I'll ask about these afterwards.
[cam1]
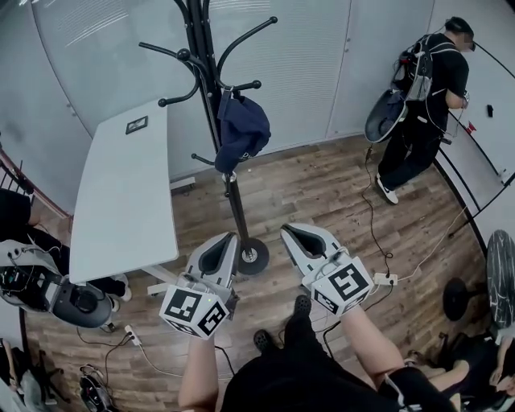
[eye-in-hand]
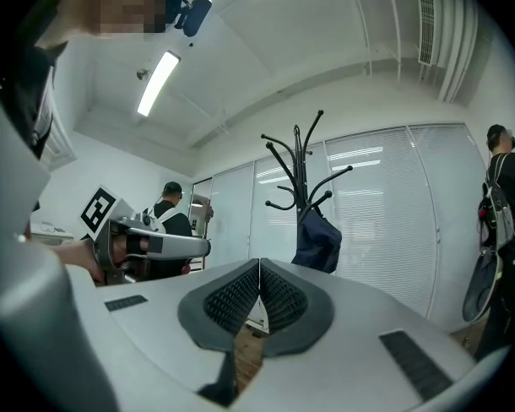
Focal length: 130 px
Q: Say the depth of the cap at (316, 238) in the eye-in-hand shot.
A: 1.0 feet
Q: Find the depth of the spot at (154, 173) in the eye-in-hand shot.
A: 7.7 feet
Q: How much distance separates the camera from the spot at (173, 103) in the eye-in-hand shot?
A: 5.6 feet
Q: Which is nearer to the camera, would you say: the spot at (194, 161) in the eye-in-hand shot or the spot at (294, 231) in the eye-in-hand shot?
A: the spot at (294, 231) in the eye-in-hand shot
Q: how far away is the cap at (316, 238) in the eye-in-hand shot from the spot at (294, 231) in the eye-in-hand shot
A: 3.8 feet
